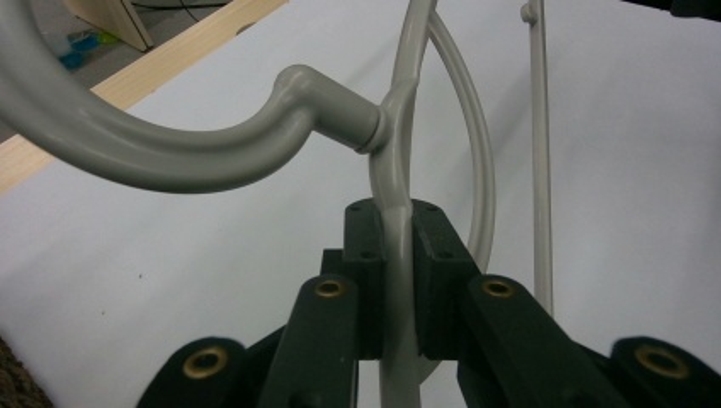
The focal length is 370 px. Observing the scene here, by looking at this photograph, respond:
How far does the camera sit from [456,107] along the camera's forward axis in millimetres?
339

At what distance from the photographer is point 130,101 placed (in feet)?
1.239

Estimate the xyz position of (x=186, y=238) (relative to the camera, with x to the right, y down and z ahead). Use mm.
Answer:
(-130, 26, 273)

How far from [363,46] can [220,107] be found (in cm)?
16.3

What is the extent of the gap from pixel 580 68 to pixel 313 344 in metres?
0.409

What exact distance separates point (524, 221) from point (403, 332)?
8.53 inches

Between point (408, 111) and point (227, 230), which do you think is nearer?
point (408, 111)

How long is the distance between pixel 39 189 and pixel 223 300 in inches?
7.85

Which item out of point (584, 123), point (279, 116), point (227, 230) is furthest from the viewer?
point (584, 123)

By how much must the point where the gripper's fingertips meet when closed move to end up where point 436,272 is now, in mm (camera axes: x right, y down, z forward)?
(6, 7, -37)

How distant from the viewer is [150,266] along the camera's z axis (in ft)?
0.860

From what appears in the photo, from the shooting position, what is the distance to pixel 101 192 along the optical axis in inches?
11.80

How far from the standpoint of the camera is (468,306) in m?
0.070

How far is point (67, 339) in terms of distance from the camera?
237mm

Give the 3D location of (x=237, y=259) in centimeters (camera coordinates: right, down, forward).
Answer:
(-8.8, 3.9, 26.3)

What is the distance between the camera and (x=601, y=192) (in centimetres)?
28.2

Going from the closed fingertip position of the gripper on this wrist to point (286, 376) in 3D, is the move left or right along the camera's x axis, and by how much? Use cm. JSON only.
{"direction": "left", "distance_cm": 2.0}

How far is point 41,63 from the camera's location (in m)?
0.058

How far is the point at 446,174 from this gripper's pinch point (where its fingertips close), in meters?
0.196

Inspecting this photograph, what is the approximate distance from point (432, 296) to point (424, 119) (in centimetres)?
27.5

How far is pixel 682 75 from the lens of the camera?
350 millimetres

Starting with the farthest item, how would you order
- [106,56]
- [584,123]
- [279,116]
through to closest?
[106,56] → [584,123] → [279,116]

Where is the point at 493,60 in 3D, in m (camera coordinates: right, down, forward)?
(0.136, -0.146, 0.374)

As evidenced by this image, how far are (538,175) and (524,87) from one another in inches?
4.31

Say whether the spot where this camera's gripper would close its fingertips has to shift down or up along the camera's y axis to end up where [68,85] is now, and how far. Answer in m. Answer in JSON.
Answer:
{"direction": "up", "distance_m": 0.027}

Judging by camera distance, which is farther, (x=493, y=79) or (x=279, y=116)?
(x=493, y=79)

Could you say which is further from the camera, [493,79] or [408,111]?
[493,79]
